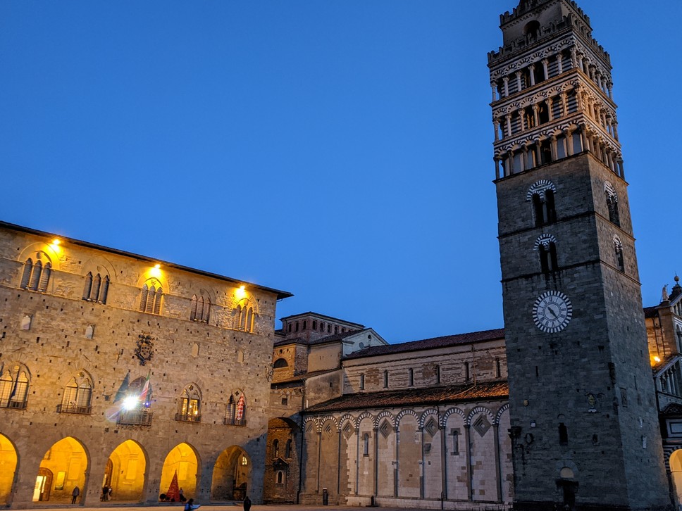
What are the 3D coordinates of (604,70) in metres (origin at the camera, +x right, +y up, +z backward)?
(15.68, 10.98, -34.81)

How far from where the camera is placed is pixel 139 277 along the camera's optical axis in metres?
37.2

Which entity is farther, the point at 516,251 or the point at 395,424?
the point at 395,424

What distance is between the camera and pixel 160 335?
3718 centimetres

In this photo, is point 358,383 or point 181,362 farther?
point 358,383

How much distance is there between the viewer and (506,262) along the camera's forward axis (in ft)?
103

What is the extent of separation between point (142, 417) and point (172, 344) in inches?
178

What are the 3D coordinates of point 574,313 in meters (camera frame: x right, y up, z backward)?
(10.90, -2.71, -27.81)

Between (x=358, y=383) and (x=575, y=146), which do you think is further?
(x=358, y=383)

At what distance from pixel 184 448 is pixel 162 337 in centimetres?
739

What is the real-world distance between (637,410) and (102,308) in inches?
1122

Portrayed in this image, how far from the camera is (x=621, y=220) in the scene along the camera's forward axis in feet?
103

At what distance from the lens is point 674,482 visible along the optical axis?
2902 cm

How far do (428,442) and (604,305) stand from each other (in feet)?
44.5

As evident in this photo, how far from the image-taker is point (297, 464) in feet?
136

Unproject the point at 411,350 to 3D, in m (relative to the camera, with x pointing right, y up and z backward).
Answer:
(4.85, -6.55, -41.59)

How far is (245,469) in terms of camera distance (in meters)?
41.2

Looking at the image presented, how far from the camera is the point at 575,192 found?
96.7ft

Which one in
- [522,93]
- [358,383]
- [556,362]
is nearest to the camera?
[556,362]

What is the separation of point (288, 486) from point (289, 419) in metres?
4.30

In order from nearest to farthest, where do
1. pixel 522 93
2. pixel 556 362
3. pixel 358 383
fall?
pixel 556 362, pixel 522 93, pixel 358 383

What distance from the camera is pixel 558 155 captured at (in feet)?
101

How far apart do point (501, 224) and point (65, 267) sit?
79.7 ft
